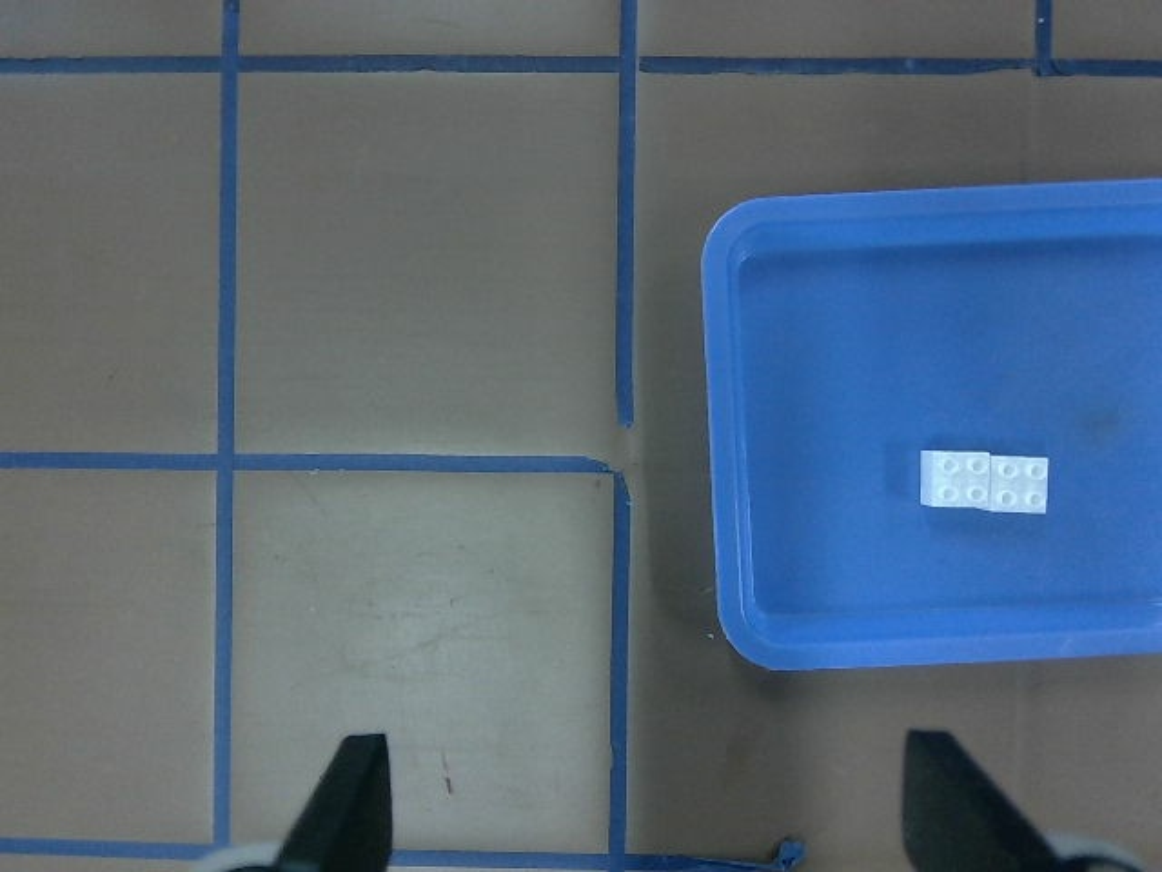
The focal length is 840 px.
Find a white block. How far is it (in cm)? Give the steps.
Location: (1019, 489)
Edge pixels: (1017, 511), (1020, 456)
Size in pixels = √((1020 - 1017)² + (511 - 456)²) = 55 px
True size ≈ 3.1 cm
Depth = focal length · true size / size in pixels = 840 · 3.1 / 55 = 47.3 cm
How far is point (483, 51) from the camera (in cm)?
50.8
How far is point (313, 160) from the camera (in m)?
0.510
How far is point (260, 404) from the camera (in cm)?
51.2
